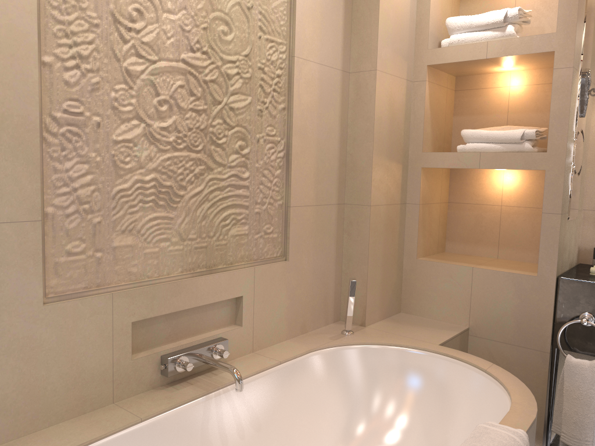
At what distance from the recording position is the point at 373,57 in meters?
2.43

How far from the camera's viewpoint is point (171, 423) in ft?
5.33

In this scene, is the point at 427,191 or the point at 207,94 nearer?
the point at 207,94

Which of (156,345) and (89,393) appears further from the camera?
(156,345)

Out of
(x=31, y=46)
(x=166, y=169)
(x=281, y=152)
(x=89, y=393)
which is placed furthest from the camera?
(x=281, y=152)

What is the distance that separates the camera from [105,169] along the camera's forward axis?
5.20 ft

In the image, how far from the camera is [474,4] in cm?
285

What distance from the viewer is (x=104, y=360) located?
1609 mm

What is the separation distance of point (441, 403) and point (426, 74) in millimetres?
1607

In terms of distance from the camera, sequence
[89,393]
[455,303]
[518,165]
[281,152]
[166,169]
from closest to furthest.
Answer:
[89,393], [166,169], [281,152], [518,165], [455,303]

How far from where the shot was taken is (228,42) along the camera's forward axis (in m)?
1.92

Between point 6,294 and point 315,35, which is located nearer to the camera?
point 6,294

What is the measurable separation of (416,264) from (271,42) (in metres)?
1.37

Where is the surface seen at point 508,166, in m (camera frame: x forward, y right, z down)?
(2.43, 0.99, -0.26)

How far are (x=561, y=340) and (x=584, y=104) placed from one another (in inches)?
43.2

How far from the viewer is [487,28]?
2.47 m

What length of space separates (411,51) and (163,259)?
170 cm

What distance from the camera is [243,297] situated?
2.07 m

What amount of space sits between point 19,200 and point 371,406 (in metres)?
1.62

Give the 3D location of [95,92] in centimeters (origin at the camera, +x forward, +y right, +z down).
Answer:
(154, -60, -39)

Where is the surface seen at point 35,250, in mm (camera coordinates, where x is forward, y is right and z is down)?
(1414, -720, 74)

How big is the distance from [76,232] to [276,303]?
96cm

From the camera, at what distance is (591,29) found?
2.42m
